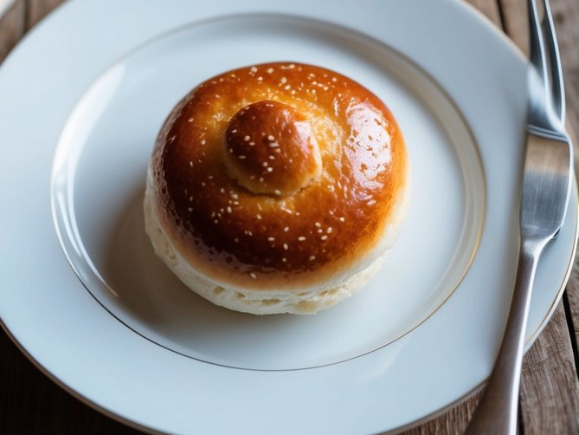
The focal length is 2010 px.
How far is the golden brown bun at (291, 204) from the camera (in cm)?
72.2
